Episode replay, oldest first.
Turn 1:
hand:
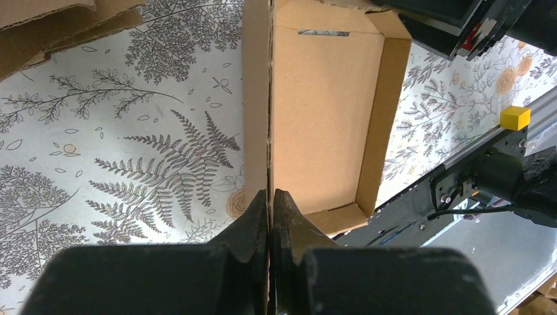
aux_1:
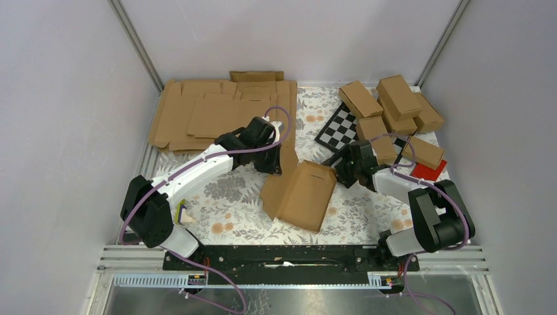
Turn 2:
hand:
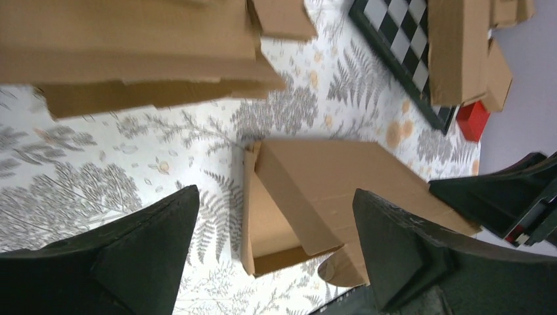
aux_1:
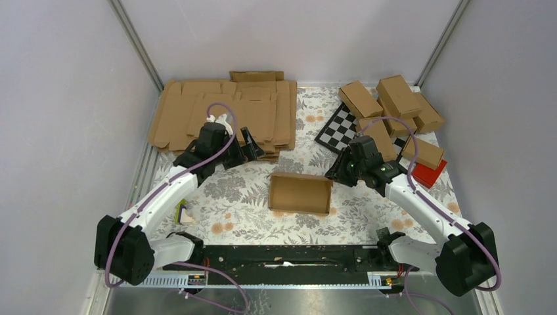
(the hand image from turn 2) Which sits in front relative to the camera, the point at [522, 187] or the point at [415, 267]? point at [415, 267]
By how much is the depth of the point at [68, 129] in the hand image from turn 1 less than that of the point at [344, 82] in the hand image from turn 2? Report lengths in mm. 169
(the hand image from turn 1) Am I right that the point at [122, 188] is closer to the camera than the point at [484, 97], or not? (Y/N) Y.
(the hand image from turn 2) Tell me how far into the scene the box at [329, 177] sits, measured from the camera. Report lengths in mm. 272
